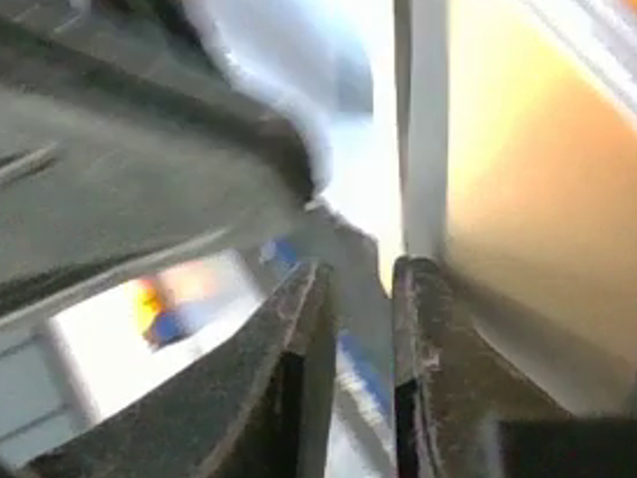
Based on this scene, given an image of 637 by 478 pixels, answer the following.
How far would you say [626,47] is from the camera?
92 millimetres

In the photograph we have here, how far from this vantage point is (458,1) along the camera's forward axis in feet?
0.386

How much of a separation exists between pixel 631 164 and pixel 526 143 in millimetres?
20

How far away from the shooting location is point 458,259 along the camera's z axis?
0.150 m

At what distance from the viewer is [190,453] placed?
0.079 metres

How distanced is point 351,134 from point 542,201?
54mm

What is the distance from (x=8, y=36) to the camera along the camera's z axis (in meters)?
0.144

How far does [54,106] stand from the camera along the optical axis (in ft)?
0.453

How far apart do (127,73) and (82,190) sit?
18 millimetres

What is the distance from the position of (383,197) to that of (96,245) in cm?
4.6

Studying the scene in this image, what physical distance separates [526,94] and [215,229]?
55 millimetres

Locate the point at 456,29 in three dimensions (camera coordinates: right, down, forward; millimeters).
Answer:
(17, -26, 121)

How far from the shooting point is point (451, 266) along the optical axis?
0.503 feet

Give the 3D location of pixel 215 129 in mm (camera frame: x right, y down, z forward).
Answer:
(-14, -15, 141)

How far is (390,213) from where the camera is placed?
166 millimetres

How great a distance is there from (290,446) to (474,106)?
4.7 cm

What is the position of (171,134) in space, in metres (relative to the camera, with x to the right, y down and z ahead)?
(-0.020, -0.014, 0.139)

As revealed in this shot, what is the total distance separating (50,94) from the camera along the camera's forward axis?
0.138m
